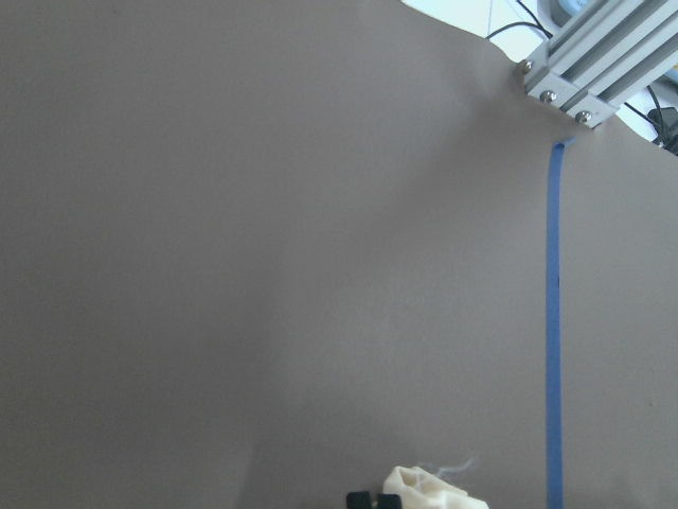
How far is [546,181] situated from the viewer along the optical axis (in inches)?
12.91

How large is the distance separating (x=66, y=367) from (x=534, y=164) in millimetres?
293

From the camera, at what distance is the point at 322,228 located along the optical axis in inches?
9.76

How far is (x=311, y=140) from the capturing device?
10.47 inches

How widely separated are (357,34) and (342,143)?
86 mm

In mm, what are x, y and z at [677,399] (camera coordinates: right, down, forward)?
(206, 86, 299)

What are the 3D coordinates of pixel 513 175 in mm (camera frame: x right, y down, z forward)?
(112, -53, 318)

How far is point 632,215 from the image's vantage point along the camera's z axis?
0.35 m

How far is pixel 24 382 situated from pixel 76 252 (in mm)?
52

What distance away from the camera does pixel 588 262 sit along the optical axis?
12.37 inches

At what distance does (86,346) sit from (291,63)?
7.29 inches

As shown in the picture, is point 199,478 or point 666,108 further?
point 666,108

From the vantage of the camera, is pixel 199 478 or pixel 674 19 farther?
pixel 674 19

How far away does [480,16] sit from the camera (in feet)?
1.85

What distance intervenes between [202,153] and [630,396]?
27.3 cm

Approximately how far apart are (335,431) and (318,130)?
6.12 inches

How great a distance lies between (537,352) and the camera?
27.1cm

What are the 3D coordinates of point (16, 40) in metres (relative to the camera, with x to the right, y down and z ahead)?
(-0.147, -0.098, 0.222)

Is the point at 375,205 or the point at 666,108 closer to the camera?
the point at 375,205

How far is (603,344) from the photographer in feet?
0.96

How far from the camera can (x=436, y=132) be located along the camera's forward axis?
0.31 m

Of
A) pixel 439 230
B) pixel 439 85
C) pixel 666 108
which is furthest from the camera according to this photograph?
pixel 666 108

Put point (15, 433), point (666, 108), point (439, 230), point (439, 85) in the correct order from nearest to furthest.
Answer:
1. point (15, 433)
2. point (439, 230)
3. point (439, 85)
4. point (666, 108)
